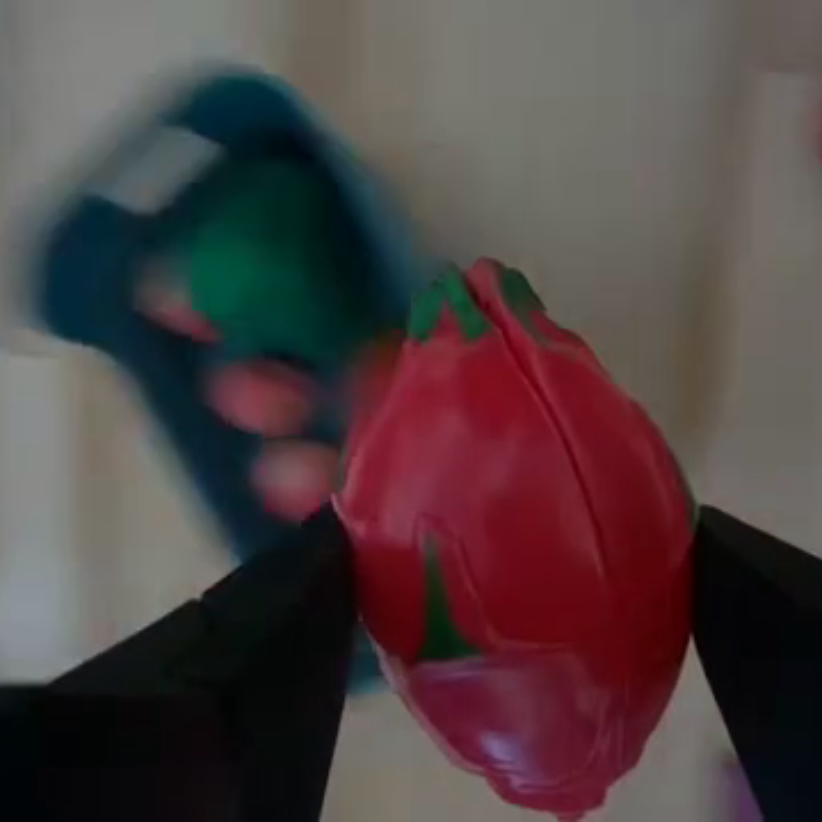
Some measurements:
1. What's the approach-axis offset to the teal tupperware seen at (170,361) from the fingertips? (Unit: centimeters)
approx. 13.6 centimeters
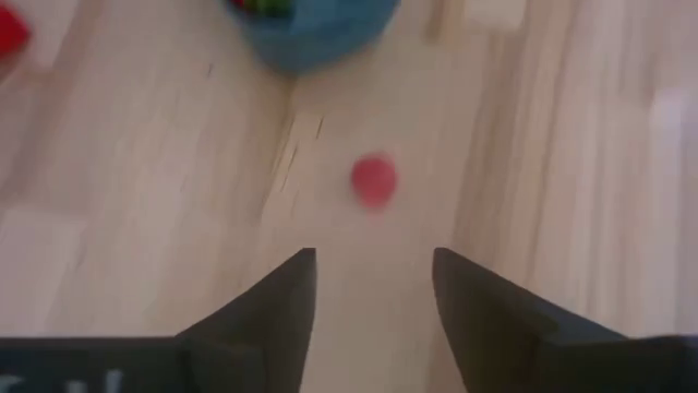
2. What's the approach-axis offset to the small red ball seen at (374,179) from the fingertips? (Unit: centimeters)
approx. 8.7 centimeters
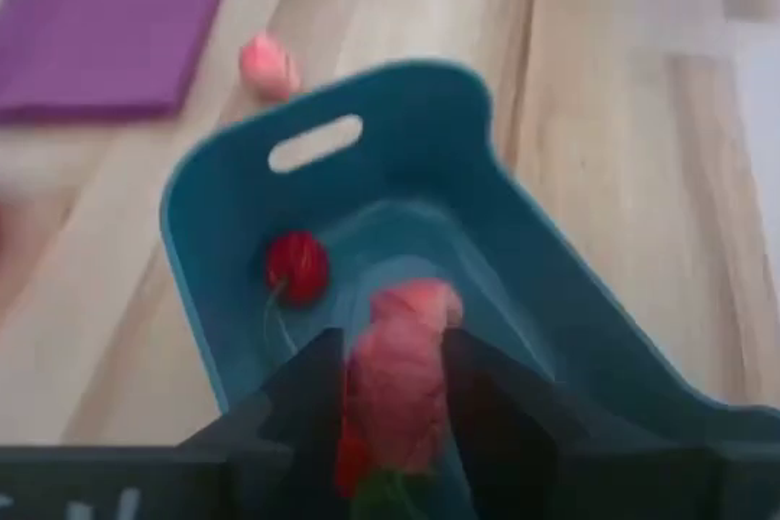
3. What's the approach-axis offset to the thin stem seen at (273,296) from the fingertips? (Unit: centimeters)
approx. 5.8 centimeters
